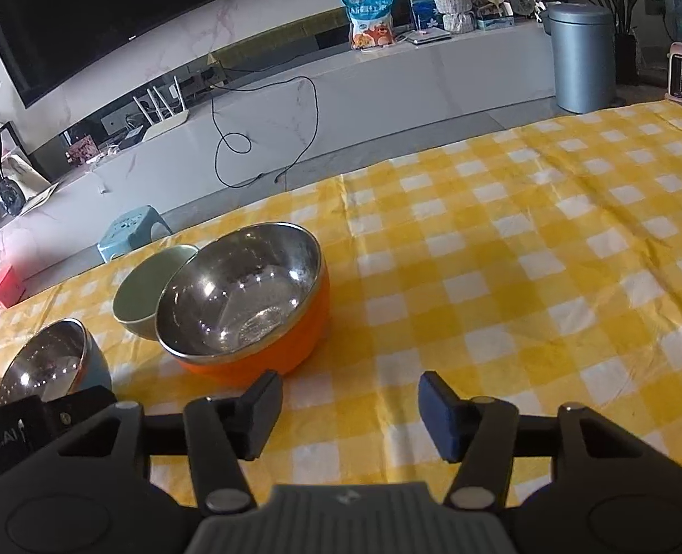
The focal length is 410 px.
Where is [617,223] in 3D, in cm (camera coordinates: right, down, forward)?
(22.8, -4.5, 28.9)

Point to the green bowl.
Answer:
(150, 295)

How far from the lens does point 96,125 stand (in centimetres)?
148.9

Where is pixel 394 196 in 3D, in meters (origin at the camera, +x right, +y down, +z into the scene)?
(0.053, -0.080, 0.410)

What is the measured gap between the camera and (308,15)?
4.364 ft

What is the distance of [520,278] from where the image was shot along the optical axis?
0.29 metres

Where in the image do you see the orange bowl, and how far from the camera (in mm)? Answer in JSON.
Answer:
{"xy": [247, 303], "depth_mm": 295}

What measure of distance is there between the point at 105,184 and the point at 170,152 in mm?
311

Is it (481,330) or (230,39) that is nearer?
(481,330)

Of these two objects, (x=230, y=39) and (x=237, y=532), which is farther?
(x=230, y=39)

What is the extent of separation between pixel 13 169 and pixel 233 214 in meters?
1.67

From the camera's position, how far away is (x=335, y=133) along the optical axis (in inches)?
54.85

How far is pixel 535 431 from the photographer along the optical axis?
8.1cm

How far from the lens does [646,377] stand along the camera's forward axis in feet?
0.65

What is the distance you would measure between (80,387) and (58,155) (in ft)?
5.98

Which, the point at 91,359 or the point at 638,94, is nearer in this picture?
the point at 91,359

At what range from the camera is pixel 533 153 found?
40.0 centimetres

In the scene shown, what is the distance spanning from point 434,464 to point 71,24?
173.6 centimetres

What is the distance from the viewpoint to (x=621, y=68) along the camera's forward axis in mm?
1237
